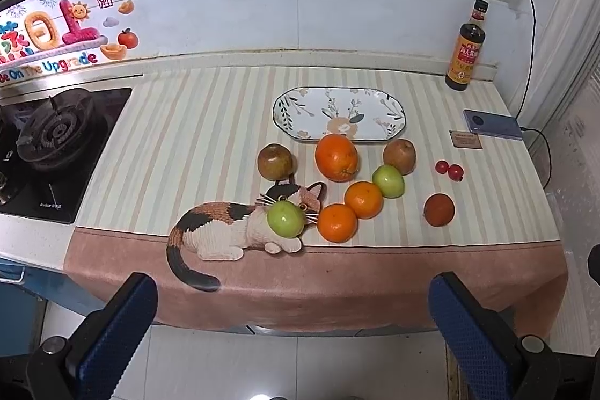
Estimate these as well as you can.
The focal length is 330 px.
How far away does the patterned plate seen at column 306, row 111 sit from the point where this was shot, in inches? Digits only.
27.3
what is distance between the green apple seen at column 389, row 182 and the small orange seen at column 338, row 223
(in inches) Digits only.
4.8
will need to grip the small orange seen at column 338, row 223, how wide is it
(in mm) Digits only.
64
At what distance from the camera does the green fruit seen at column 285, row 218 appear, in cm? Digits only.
51.1
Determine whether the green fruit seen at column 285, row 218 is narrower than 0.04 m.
Nope.
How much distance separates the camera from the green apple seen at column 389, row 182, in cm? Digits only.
54.8
